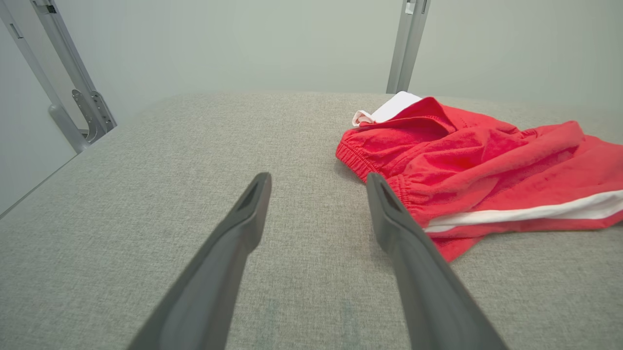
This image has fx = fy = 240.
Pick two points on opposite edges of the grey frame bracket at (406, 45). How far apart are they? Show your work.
Physical span ≈ 6.8 cm
Edges: (395, 43), (418, 48)
Apparent span = √((418 − 395)² + (48 − 43)²) = 24 px
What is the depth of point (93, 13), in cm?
63.1
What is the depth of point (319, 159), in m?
0.261
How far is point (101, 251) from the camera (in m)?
0.181
